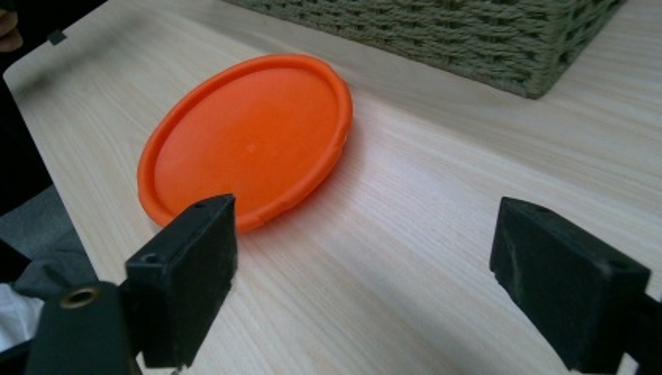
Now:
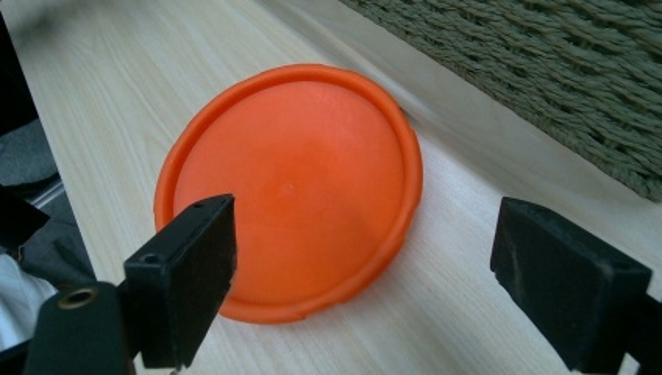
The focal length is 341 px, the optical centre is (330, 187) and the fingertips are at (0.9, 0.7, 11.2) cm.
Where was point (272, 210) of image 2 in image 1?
[238, 165]
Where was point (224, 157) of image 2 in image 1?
[196, 136]
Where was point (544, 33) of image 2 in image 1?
out of view
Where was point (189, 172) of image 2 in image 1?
[167, 154]
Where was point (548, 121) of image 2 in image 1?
[447, 59]
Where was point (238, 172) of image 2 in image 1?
[209, 146]
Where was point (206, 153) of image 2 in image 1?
[181, 135]
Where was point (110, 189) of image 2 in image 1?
[98, 184]
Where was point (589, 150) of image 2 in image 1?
[480, 72]
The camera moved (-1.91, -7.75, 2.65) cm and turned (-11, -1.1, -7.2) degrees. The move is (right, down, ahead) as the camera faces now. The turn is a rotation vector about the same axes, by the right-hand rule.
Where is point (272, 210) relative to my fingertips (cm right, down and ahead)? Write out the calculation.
In image 1: (238, 165)
Lens distortion: small
With the camera's turn undone = (238, 165) rotated by (11, 1.1, 7.2) degrees = (250, 87)
Disparity in y = 87 - 210 = -123 px
Pixels from centre = 87 - 187 = -100 px
Depth = (focal length * move down - pixels from centre * move ahead) / disparity = (341 * (-7.75) - (-100) * 2.65) / (-123) = (-2642.75 - (-265)) / (-123) = -2377.75 / (-123) = 19.3 cm
Right of the camera = (x - centre x) * depth / focal length = (272 - 330) * 19.3 / 341 = -3.3 cm
Down from the camera = (y - centre y) * depth / focal length = (210 - 187) * 19.3 / 341 = 1.3 cm
Offset = (right, down, depth) - fingertips = (-3.3, 1.3, 19.3) - (0.9, 0.7, 11.2) = (-4.2, 0.6, 8.1) cm
Between the fingers? no
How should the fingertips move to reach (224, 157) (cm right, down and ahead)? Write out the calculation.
In image 1: (196, 136)
Lens distortion: small
With the camera's turn undone = (196, 136) rotated by (11, 1.1, 7.2) degrees = (209, 50)
Disparity in y = 50 - 157 = -107 px
Pixels from centre = 50 - 187 = -137 px
Depth = (focal length * move down - pixels from centre * move ahead) / disparity = (341 * (-7.75) - (-137) * 2.65) / (-107) = (-2642.75 - (-363.05)) / (-107) = -2279.7 / (-107) = 21.3 cm
Right of the camera = (x - centre x) * depth / focal length = (224 - 330) * 21.3 / 341 = -6.6 cm
Down from the camera = (y - centre y) * depth / focal length = (157 - 187) * 21.3 / 341 = -1.9 cm
Offset = (right, down, depth) - fingertips = (-6.6, -1.9, 21.3) - (0.9, 0.7, 11.2) = (-7.5, -2.6, 10.1) cm
Between the fingers? no
